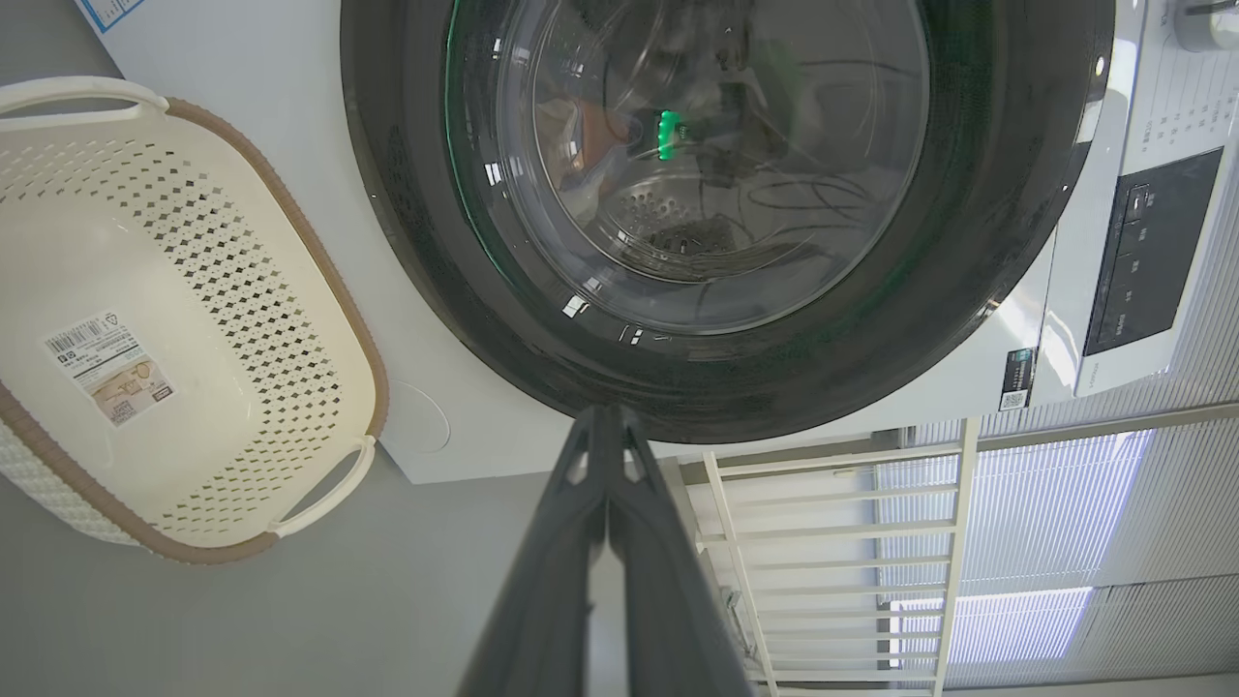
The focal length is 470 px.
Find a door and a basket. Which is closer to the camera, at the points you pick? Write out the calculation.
Door: pixel (967, 253), depth ≈ 27.7 cm
Basket: pixel (242, 289), depth ≈ 38.2 cm
Compare the depths: 27.7 < 38.2
Answer: door
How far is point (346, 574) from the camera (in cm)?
46.4
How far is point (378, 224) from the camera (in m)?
0.337
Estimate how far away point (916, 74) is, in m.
0.267
